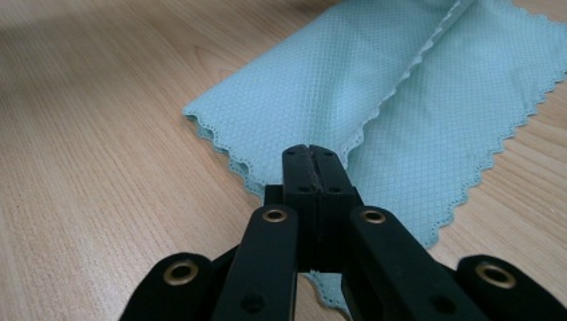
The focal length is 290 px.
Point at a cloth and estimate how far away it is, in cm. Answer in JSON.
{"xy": [407, 82], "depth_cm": 17.4}
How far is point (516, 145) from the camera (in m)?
0.148
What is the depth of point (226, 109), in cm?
15.3
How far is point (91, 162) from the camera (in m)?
0.140
